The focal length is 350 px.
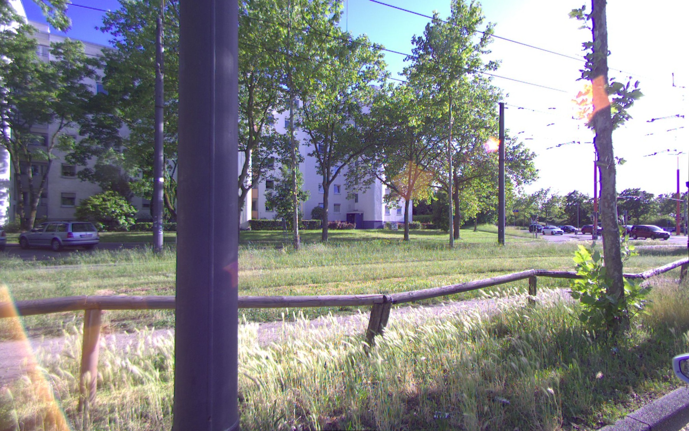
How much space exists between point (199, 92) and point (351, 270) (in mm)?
7990

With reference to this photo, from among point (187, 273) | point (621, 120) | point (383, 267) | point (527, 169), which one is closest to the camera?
point (621, 120)

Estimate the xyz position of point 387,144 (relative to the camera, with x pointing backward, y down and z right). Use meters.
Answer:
(-31.93, -6.35, 3.68)

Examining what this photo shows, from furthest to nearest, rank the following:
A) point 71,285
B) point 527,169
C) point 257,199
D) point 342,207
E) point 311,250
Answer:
point 342,207 > point 257,199 > point 527,169 > point 311,250 > point 71,285

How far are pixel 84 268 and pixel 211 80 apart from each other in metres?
9.68

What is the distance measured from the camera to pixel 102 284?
7.26 metres

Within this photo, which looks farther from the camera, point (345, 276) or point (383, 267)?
point (383, 267)

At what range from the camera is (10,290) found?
6.22 m

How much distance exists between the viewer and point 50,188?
3405 cm

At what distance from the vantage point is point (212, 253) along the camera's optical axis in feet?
43.3

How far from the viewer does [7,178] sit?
29977 mm

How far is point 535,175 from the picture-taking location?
31989mm

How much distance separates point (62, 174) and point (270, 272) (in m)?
37.3

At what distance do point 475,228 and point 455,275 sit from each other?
49.2 m

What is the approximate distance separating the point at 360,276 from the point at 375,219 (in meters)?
43.4

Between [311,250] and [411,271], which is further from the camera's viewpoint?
[311,250]

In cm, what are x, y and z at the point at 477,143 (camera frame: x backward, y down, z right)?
(-2711, -547, 1002)

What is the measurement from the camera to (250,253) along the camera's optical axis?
11.6 meters

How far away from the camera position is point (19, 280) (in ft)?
25.1

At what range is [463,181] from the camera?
131 ft

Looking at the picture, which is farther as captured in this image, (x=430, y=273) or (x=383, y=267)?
(x=383, y=267)

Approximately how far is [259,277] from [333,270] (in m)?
1.98

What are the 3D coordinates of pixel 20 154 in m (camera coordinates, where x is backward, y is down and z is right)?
(-27.60, -4.76, -25.50)
